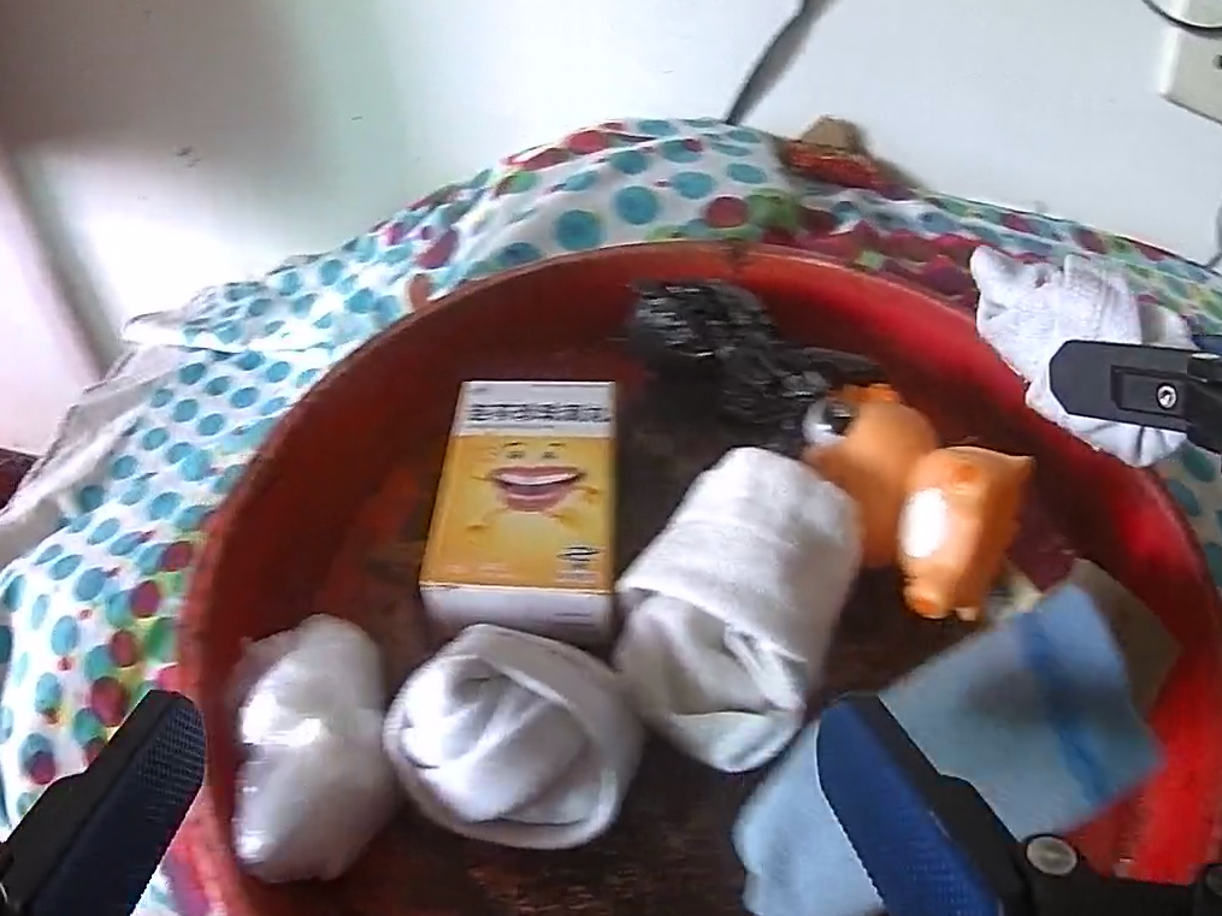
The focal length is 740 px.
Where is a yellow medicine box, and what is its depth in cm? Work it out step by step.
Position in the image: (523, 513)
Opposite edges: (433, 511), (611, 513)
Apparent size = sqrt((611 - 433)^2 + (513 - 511)^2) = 178 px
True size: about 5.2 cm
Distance from the camera = focal length * true size / apparent size = 740 * 5.2 / 178 = 21.6 cm
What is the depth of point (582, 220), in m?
0.360
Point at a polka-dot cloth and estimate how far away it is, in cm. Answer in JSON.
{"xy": [54, 638], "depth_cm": 35.3}
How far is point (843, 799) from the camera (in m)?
0.096
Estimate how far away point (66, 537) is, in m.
0.421
